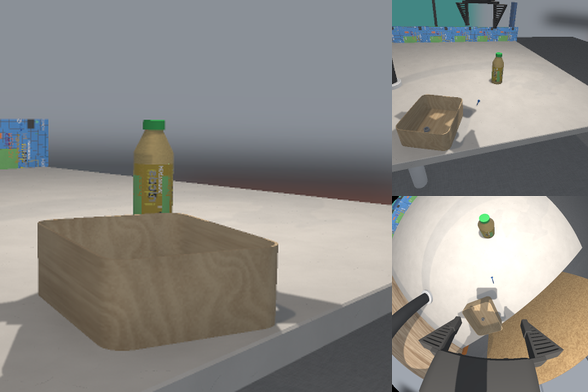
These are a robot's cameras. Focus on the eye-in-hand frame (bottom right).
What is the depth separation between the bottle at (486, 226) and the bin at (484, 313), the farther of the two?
Approximately 24.0 centimeters

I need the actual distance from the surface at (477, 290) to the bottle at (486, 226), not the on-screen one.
Approximately 28.0 centimeters

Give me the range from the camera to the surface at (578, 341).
Approximately 23.2 centimeters

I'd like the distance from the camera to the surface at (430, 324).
Approximately 52.9 centimeters

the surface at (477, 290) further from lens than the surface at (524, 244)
Yes

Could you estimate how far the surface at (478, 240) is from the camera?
Approximately 32.4 centimeters

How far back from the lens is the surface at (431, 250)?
Approximately 34.3 centimeters

